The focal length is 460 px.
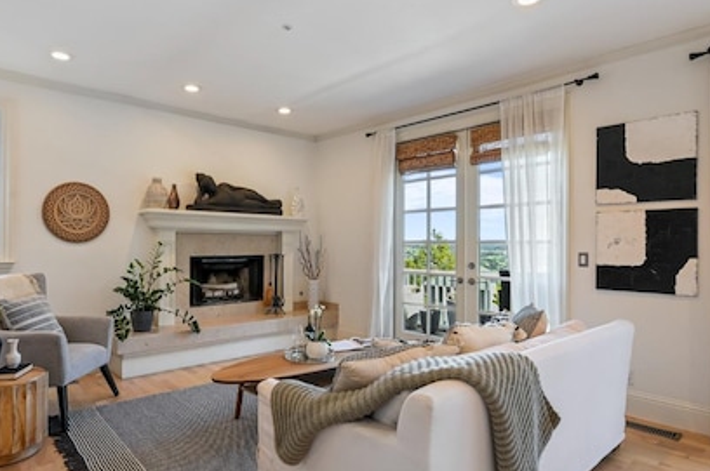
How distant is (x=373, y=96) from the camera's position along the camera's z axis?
4228 mm

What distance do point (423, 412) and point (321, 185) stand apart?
174 inches

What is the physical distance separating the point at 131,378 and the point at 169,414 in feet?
3.21

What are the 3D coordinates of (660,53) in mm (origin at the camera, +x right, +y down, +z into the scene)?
(1970, -1190, 3223)

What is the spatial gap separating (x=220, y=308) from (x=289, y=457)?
331 cm

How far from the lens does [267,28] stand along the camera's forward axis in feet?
9.48

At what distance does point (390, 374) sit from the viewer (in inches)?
60.3

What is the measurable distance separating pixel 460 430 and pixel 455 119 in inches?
134

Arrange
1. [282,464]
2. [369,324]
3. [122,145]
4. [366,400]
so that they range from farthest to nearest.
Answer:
[369,324], [122,145], [282,464], [366,400]

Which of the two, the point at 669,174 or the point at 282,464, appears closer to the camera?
the point at 282,464

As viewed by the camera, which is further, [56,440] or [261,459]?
[56,440]

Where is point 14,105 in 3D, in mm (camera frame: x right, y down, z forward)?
(-2770, -1058, 3485)

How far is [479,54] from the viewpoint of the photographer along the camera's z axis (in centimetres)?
337

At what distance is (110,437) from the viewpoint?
2.57m

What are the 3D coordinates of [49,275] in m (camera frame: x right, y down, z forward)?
(-2.59, 0.34, 3.63)

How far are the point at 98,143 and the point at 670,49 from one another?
441 cm

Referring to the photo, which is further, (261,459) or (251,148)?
(251,148)

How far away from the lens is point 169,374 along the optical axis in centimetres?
383

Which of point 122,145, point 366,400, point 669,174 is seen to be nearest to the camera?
point 366,400

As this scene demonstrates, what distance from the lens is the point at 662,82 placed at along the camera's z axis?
321 cm

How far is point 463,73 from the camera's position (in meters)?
3.72

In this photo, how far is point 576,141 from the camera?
3543 millimetres

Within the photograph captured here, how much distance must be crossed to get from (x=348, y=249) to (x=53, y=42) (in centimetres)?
334
